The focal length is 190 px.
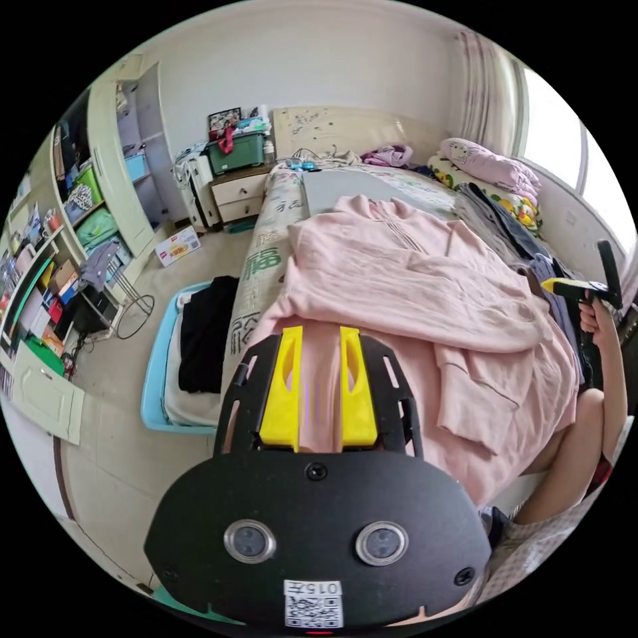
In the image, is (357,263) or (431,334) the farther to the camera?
(357,263)

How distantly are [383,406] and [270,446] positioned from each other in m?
0.048

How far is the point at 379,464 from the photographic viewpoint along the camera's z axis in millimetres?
46

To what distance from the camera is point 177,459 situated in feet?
1.786

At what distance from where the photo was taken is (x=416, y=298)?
25.6 cm

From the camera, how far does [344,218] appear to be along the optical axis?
18.18 inches

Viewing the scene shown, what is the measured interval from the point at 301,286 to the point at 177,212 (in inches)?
107.19

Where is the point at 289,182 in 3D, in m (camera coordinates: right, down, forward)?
(-0.190, -0.869, 0.931)

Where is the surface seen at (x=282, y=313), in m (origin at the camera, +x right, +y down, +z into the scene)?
(-0.052, -0.016, 0.255)

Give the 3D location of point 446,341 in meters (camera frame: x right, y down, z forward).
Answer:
(0.162, 0.021, 0.206)

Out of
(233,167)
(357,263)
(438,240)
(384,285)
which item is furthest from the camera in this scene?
(233,167)

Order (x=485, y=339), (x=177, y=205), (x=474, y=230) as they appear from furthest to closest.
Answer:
1. (x=177, y=205)
2. (x=474, y=230)
3. (x=485, y=339)

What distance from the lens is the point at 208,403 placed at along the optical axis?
1.549 ft

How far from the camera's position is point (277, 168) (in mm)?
1236

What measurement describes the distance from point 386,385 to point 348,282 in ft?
0.782

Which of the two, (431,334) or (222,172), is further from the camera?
(222,172)

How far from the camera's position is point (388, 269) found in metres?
0.314

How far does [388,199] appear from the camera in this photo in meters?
0.675

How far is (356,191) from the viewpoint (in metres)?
0.729

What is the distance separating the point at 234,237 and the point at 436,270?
5.871ft

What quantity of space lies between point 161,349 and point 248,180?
1499 millimetres

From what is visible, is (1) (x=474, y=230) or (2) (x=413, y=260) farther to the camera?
(1) (x=474, y=230)

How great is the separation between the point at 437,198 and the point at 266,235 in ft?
3.234
